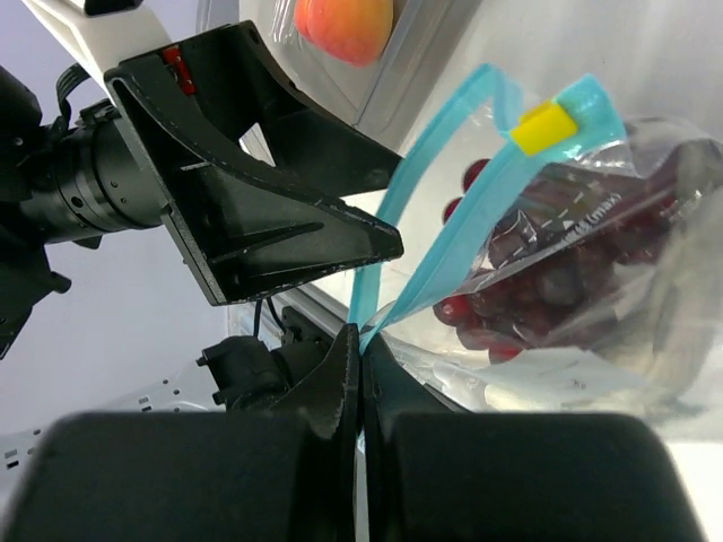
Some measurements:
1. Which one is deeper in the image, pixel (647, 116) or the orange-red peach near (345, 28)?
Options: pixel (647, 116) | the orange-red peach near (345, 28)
the orange-red peach near (345, 28)
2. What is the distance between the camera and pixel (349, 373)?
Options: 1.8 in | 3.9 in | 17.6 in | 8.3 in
3.9 in
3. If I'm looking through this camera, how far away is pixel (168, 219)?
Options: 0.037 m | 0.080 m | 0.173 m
0.173 m
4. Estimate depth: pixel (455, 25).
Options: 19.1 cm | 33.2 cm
33.2 cm
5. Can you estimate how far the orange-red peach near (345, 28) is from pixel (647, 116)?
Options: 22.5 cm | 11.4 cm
22.5 cm
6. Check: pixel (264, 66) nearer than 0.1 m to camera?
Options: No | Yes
No
